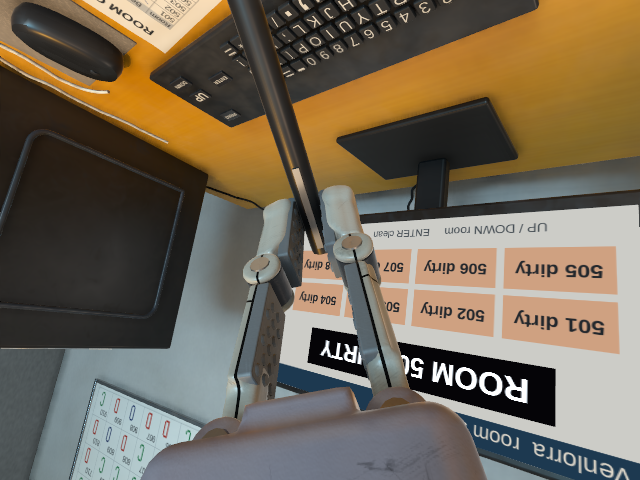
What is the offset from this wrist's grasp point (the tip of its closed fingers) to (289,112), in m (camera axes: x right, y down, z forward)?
(-0.007, -0.040, -0.011)

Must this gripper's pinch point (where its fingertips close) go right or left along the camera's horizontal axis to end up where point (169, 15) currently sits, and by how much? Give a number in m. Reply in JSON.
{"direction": "left", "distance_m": 0.162}

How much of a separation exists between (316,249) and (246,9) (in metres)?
0.084

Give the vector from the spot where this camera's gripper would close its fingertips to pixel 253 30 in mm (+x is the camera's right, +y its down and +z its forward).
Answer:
(-17, -59, -25)

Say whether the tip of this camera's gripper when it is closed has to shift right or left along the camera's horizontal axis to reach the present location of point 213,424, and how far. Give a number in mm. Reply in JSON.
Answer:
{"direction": "left", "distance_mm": 18}

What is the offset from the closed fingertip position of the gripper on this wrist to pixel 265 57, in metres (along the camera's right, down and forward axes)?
(-0.014, -0.053, -0.021)

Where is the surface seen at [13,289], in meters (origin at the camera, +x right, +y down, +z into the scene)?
(-0.463, 0.075, 0.538)

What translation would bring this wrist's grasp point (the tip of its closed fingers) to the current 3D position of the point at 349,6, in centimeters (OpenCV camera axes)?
(2.9, -20.8, 19.2)

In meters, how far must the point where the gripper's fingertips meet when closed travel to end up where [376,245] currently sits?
0.467

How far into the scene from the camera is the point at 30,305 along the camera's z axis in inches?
21.75

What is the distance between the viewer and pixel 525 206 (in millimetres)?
458

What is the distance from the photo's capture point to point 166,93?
54.3 centimetres

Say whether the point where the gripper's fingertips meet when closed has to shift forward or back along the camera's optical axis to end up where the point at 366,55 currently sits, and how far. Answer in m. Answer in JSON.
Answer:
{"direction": "forward", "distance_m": 0.256}

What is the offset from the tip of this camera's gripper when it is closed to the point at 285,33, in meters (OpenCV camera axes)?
(-0.032, -0.208, 0.234)

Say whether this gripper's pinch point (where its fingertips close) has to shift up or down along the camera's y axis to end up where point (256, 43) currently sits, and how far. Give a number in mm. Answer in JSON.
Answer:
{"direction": "up", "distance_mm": 56}

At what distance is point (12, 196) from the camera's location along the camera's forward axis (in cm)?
53.3

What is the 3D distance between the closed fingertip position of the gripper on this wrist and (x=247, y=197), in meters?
0.899

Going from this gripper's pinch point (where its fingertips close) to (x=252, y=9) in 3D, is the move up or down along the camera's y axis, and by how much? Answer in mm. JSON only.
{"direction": "up", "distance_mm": 64}
